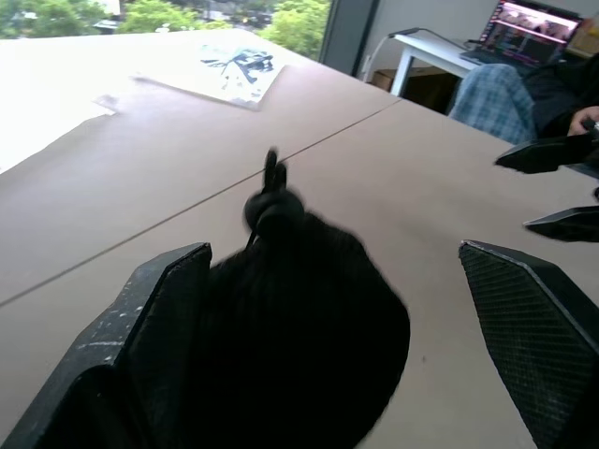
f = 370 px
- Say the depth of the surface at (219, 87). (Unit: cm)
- 50.7 centimeters
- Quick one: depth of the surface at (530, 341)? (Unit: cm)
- 7.3 centimeters
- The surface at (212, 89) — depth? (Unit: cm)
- 49.6 centimeters
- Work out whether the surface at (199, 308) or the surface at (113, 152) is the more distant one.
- The surface at (113, 152)
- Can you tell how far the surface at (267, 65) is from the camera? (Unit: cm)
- 62.9 centimeters
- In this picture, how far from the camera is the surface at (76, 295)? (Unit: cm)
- 21.0 centimeters
